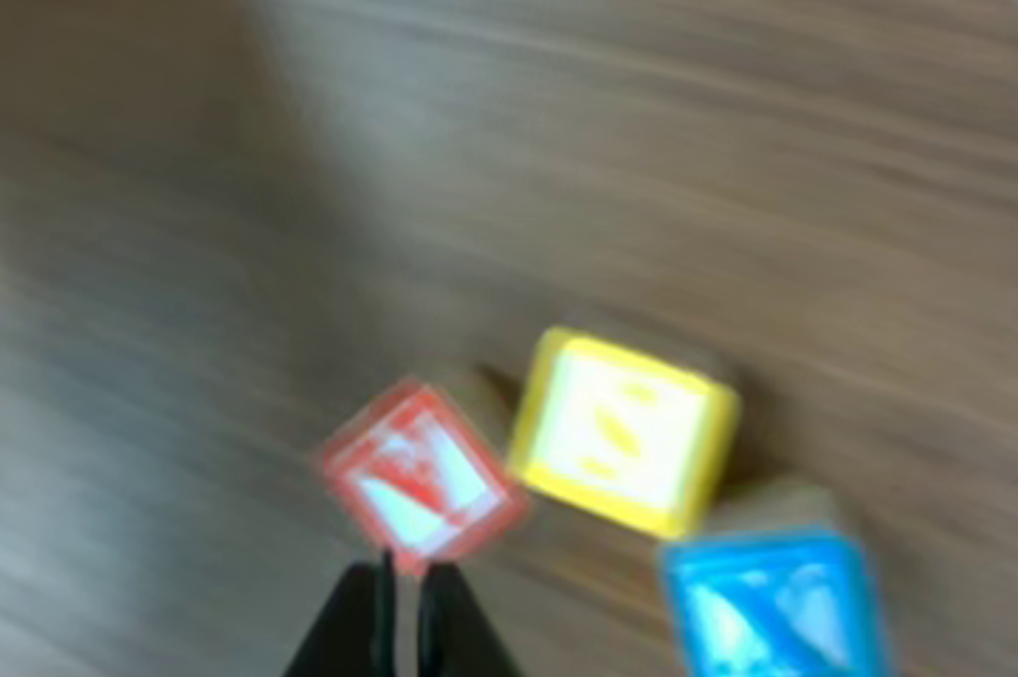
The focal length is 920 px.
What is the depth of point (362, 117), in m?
0.21
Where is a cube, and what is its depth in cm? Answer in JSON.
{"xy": [624, 427], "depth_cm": 16.2}
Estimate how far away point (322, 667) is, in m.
0.07
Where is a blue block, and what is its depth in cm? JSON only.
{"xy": [774, 599], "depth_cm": 15.4}
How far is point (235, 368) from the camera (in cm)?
22.2
